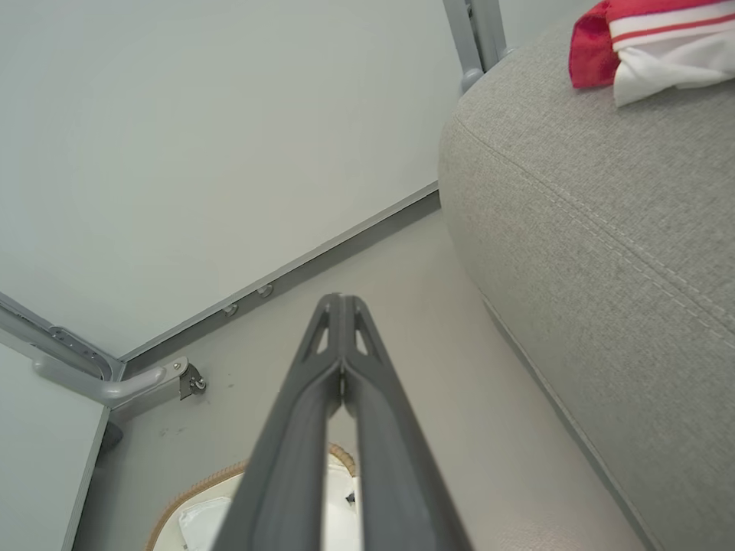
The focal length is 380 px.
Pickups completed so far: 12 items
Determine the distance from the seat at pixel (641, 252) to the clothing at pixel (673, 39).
0.116 metres
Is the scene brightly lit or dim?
The scene is brightly and fairly evenly lit.
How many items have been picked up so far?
So far, 12 items have been picked up.
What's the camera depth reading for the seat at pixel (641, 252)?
0.204 metres
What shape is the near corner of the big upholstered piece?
It is softly rounded rather than sharp.
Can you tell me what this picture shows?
A gripper points down at a plain floor between pale panels on wheeled frames and a grey upholstered seat with red and white fabric on it, with part of a rimmed white container at the bottom.
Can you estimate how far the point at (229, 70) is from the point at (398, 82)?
0.265 metres
